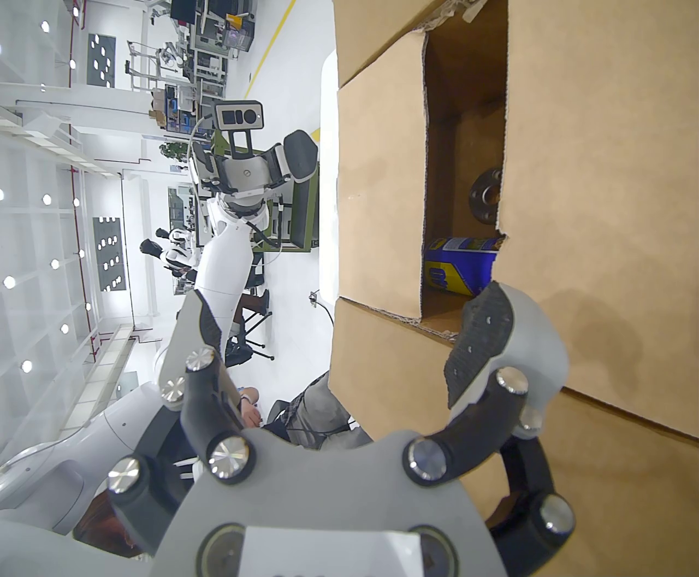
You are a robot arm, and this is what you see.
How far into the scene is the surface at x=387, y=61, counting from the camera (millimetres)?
209 millimetres
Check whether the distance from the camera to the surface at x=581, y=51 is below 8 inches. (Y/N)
Y
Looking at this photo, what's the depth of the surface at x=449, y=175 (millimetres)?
317 millimetres
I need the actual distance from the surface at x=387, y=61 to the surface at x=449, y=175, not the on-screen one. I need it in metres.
0.154 metres
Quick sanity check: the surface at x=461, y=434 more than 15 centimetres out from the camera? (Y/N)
N
